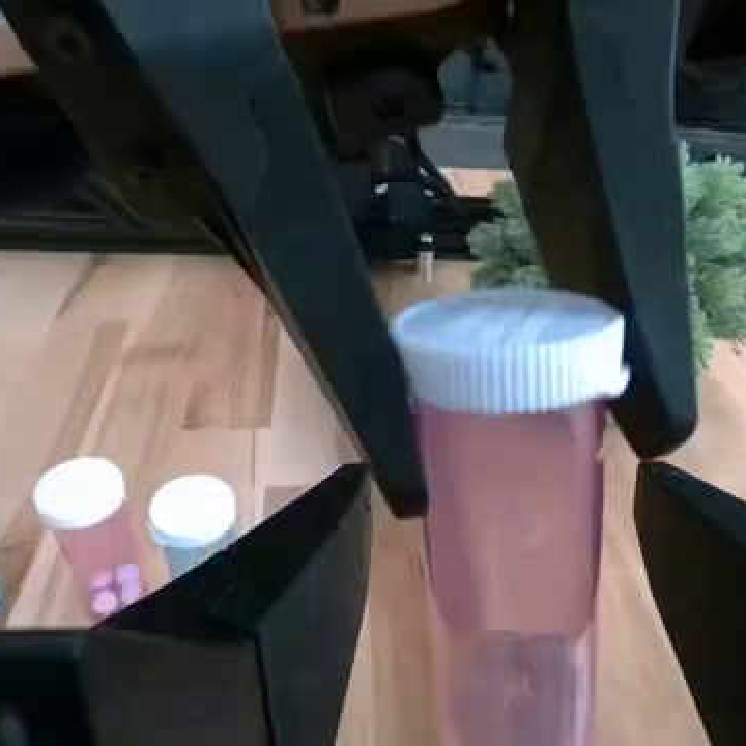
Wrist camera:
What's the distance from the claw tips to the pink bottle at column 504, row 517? 0.022 meters
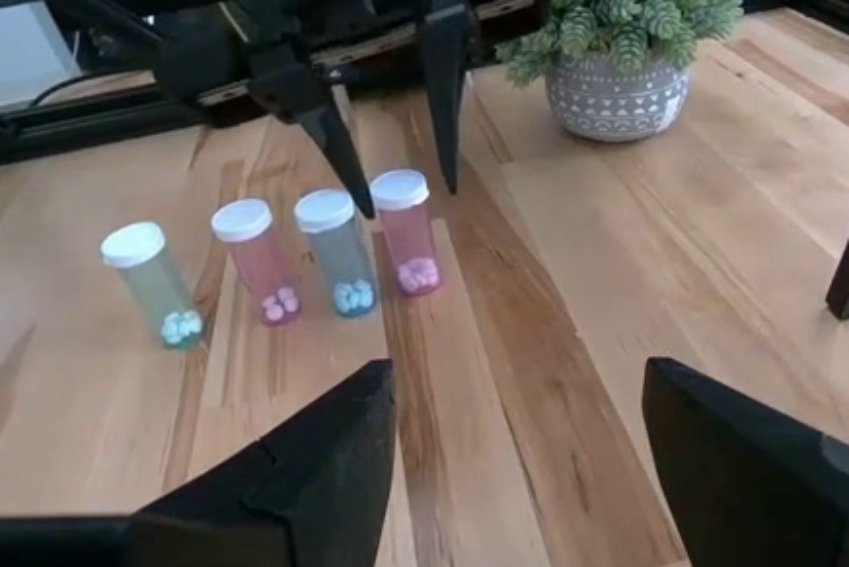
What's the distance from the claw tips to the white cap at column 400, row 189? 0.199 meters
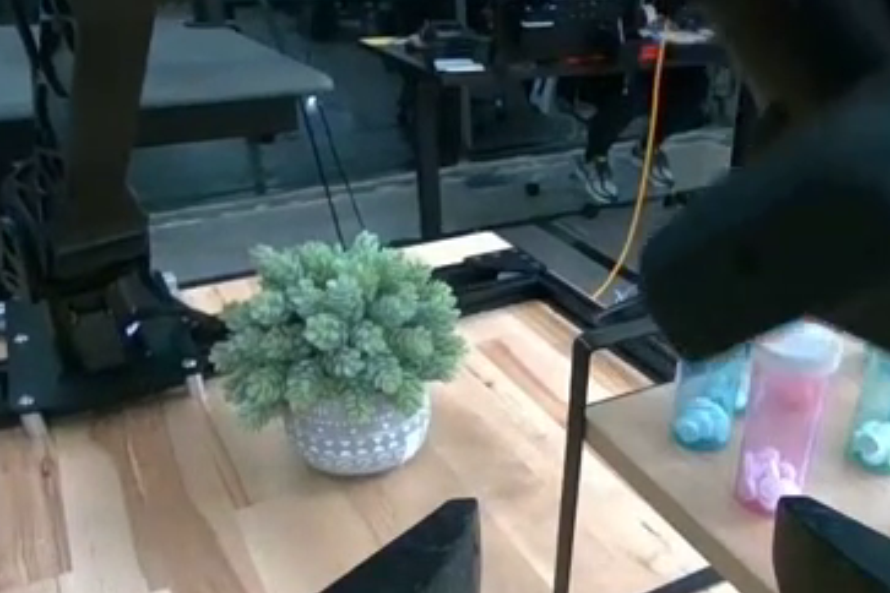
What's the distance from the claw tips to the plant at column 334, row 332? 0.361 meters
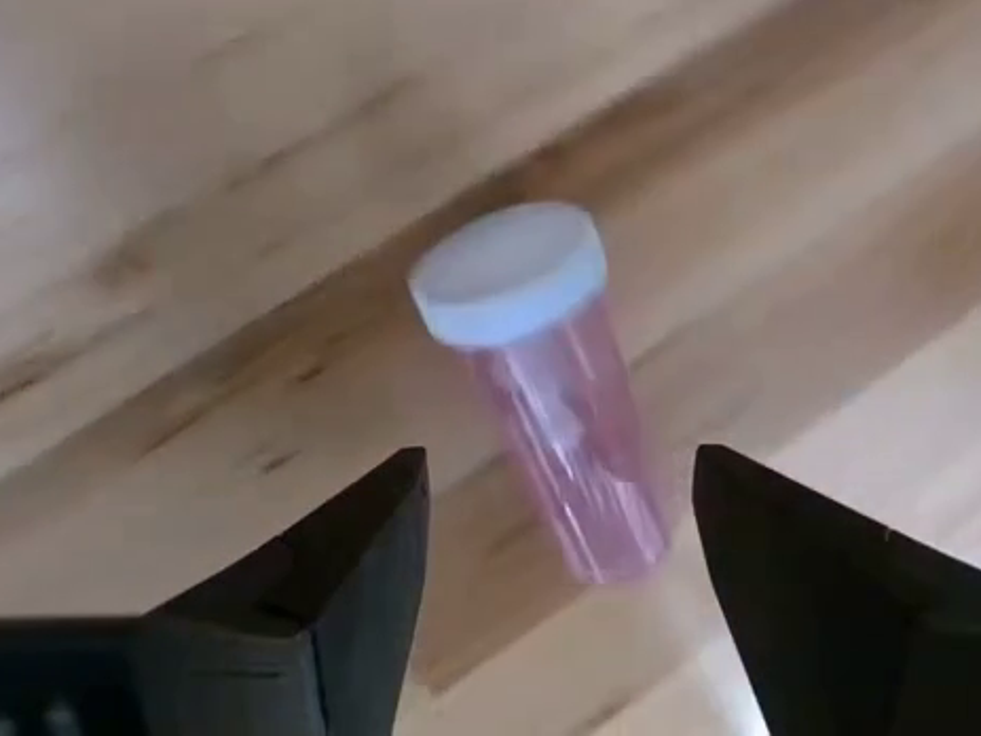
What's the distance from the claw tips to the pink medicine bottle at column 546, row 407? 0.013 meters
